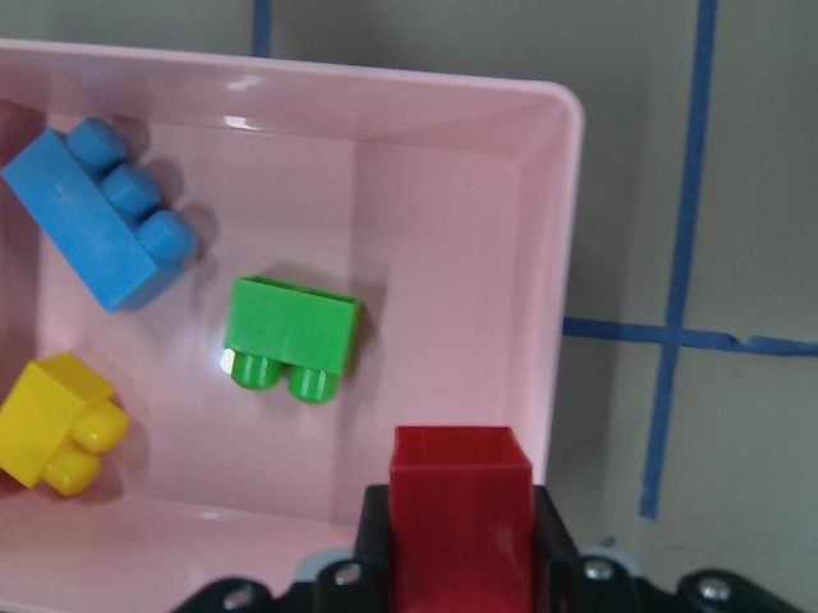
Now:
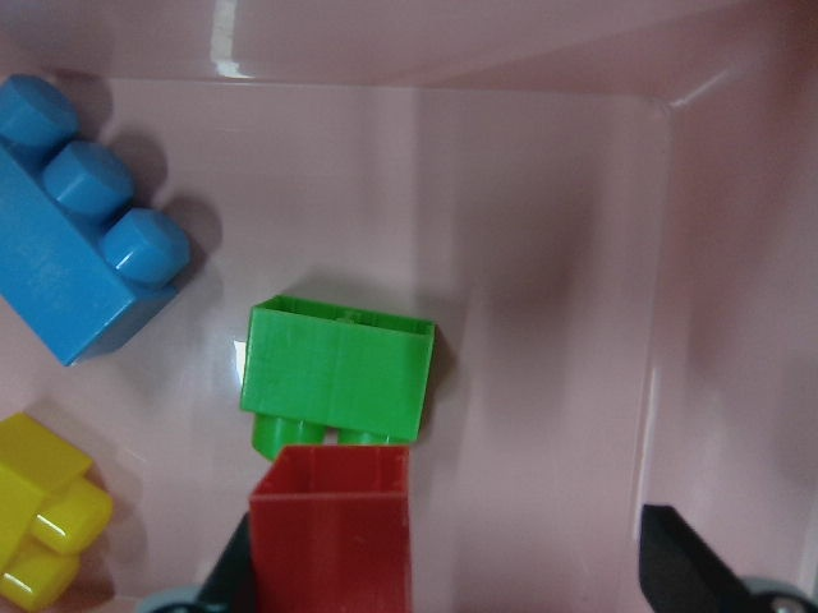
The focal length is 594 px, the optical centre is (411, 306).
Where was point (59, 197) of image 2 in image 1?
[112, 199]
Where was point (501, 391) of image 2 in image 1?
[407, 351]
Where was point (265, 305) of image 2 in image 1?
[245, 278]
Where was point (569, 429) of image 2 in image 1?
[453, 381]
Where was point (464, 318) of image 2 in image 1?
[383, 299]
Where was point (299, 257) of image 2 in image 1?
[272, 250]
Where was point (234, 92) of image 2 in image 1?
[234, 136]
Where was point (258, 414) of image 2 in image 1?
[236, 352]
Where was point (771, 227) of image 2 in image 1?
[545, 238]
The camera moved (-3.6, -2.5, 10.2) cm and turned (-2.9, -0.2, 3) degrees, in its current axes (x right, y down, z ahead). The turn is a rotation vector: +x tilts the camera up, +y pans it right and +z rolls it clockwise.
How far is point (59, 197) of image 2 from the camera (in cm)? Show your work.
In image 1: (112, 199)
Lens distortion: small
Without the rotation = (112, 199) rotated by (2.9, 0.2, -3) degrees = (106, 184)
Disparity in x = 106 - 59 = 47 px
Pixels from centre = 106 - 411 = -305 px
Depth = (focal length × move right - pixels from centre × move ahead) / disparity = (594 × (-3.6) - (-305) × 10.2) / 47 = (-2138.4 - (-3111)) / 47 = 972.6 / 47 = 20.7 cm
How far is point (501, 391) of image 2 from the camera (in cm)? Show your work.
In image 1: (407, 351)
Lens distortion: small
Without the rotation = (407, 351) rotated by (2.9, 0.2, -3) degrees = (411, 321)
Disparity in x = 411 - 501 = -90 px
Pixels from centre = 411 - 411 = 0 px
Depth = (focal length × move right - pixels from centre × move ahead) / disparity = (594 × (-3.6) - 0 × 10.2) / (-90) = (-2138.4 - 0) / (-90) = -2138.4 / (-90) = 23.8 cm
